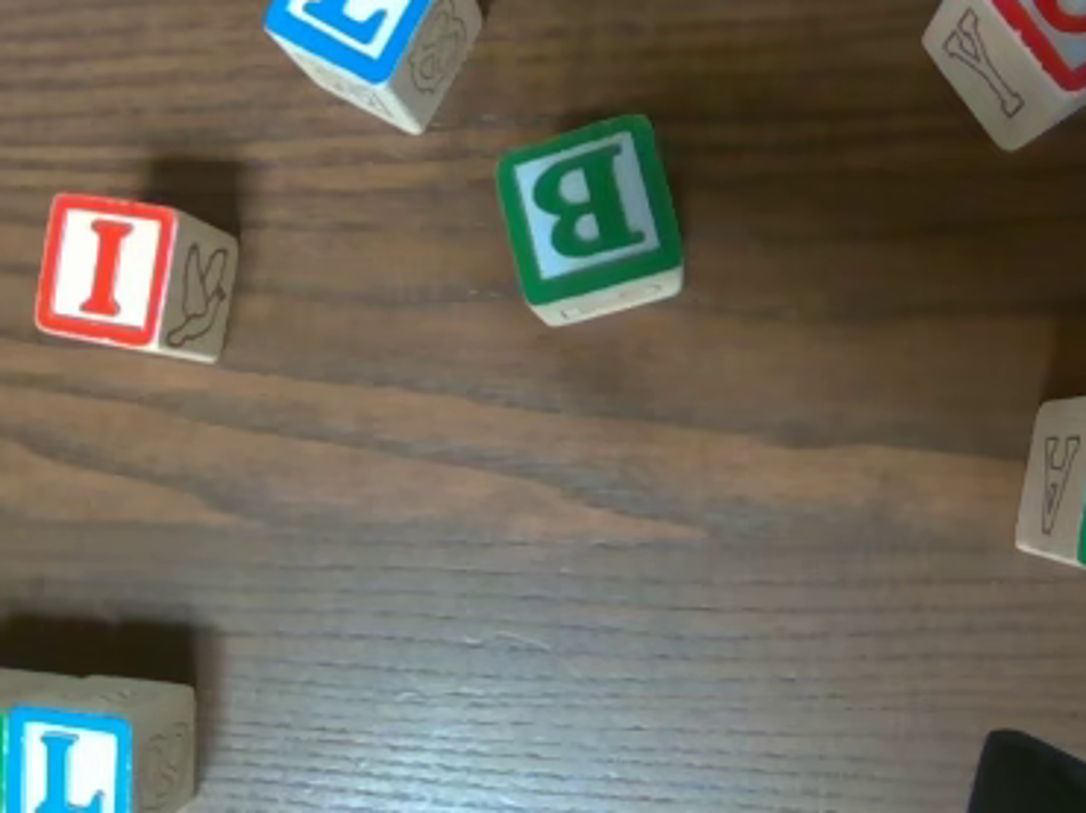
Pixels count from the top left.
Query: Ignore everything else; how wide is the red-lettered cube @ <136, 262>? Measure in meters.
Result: 0.040 m
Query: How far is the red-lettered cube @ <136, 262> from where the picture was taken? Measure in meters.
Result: 0.198 m
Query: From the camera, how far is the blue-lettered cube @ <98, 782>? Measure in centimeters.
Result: 20.4 cm
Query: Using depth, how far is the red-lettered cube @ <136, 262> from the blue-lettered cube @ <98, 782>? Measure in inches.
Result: 4.4 in
